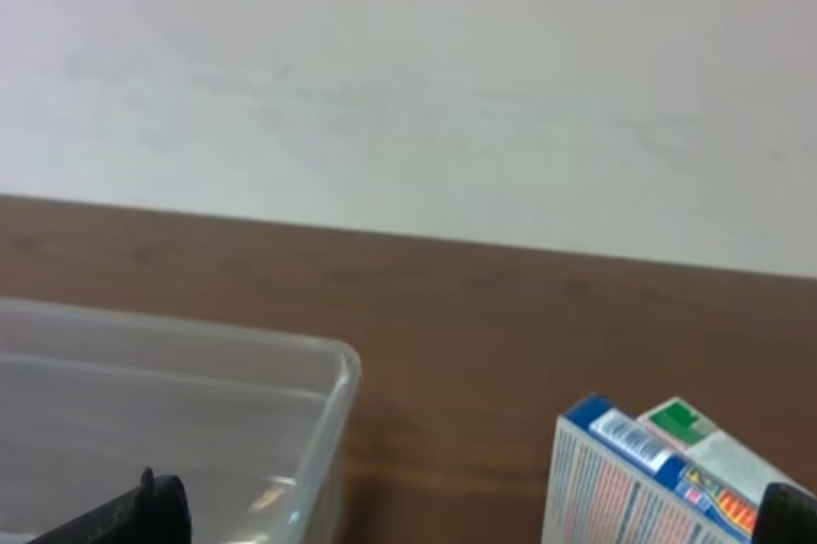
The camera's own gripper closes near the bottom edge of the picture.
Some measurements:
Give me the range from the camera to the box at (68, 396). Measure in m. 0.318
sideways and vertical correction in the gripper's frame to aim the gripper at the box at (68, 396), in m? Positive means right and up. [-0.226, -0.101]
